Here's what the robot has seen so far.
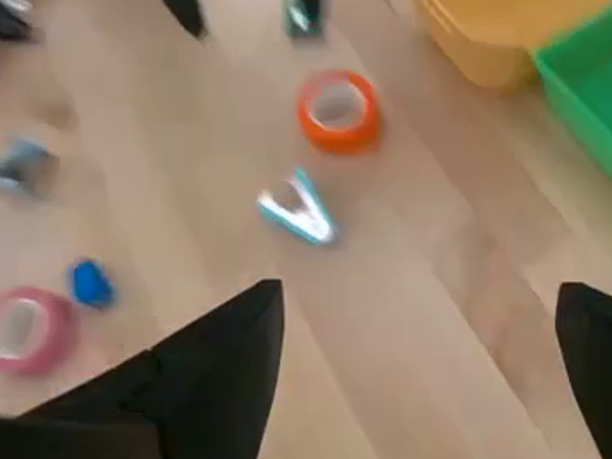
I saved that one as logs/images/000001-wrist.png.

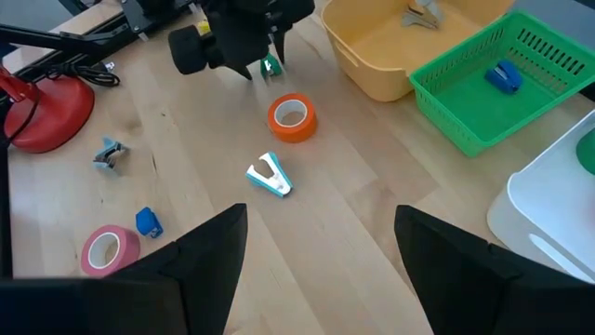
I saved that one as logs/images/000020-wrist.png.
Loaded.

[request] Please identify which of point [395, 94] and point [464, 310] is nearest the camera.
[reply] point [464, 310]
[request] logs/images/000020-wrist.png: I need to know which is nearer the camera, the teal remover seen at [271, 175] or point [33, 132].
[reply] teal remover seen at [271, 175]
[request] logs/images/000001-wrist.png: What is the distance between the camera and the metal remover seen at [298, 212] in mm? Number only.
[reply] 423
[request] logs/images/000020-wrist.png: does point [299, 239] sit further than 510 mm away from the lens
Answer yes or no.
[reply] No
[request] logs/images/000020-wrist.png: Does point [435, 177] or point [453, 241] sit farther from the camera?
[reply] point [435, 177]
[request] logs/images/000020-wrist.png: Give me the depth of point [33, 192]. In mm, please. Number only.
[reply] 460
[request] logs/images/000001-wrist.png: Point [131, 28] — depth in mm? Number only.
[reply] 546
